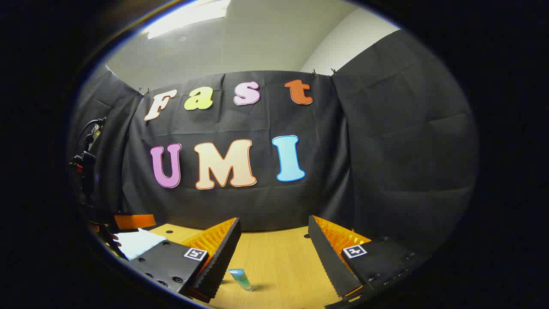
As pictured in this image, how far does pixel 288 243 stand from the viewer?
1.884 feet

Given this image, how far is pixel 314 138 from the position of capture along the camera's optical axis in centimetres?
89.0

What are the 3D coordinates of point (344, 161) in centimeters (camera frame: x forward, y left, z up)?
(86.6, -48.3, -1.7)

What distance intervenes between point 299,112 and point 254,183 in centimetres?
65.3

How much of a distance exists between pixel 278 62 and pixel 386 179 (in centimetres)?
328.2

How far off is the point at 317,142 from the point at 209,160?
69.4 cm

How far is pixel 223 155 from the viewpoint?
783mm

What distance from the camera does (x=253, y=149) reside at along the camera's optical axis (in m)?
0.823

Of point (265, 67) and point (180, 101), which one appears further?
point (265, 67)

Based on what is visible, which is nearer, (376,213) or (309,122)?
(376,213)

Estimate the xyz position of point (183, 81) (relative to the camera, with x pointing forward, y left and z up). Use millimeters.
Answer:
(937, 896, 866)

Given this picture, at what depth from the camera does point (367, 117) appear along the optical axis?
28.56 inches

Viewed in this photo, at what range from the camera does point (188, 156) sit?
748mm

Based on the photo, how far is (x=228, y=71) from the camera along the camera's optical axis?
256.1 centimetres

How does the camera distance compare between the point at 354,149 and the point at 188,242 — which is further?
the point at 354,149

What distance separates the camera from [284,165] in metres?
0.803

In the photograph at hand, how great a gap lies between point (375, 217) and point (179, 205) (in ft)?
4.078

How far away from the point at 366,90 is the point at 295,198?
94.9cm

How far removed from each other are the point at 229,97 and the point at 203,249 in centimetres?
107.8

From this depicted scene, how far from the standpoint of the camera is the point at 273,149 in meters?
0.838

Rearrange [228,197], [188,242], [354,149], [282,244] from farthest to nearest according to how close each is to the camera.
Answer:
[354,149]
[228,197]
[282,244]
[188,242]

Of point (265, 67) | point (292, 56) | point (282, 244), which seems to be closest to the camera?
point (282, 244)

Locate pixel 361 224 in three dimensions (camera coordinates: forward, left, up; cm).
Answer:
(69.9, -59.1, -50.0)
